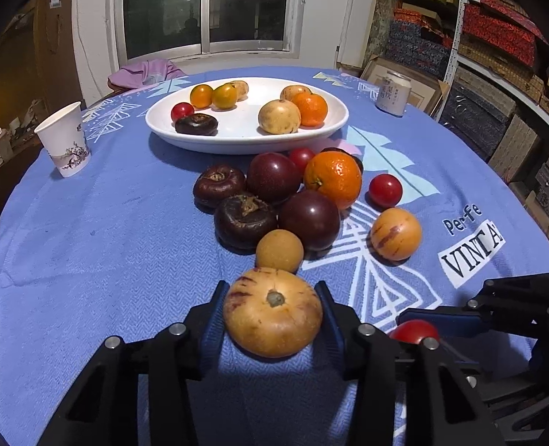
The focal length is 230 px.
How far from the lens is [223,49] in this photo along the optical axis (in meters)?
1.082

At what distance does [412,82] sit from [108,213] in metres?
1.500

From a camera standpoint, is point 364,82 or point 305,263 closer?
point 305,263

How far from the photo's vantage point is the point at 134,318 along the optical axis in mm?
105

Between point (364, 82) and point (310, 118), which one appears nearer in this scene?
point (310, 118)

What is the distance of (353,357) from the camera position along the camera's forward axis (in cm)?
6.5

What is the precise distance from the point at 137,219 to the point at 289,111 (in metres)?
0.179

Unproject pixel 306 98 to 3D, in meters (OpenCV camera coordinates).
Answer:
(0.038, -0.146, 0.233)

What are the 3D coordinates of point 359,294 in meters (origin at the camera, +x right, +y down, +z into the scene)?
(0.054, 0.044, 0.129)

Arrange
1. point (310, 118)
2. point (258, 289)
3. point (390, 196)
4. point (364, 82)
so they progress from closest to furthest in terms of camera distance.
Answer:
point (258, 289), point (390, 196), point (310, 118), point (364, 82)

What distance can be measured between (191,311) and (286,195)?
102 mm

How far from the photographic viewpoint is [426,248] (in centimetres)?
15.5

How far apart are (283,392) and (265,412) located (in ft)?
0.047

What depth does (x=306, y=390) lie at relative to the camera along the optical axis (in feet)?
0.293

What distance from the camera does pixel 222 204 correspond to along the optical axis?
142mm

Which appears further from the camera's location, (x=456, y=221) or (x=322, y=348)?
(x=456, y=221)

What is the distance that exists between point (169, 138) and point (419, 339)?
0.237 metres

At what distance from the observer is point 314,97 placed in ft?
0.770

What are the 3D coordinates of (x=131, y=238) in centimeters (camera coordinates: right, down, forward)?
(-10.7, 1.1, 14.4)

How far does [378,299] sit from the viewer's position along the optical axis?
126 millimetres

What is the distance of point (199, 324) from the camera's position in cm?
8.1

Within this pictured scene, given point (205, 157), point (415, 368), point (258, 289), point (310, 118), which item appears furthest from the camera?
point (310, 118)

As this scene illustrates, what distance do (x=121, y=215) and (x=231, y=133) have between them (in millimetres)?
148
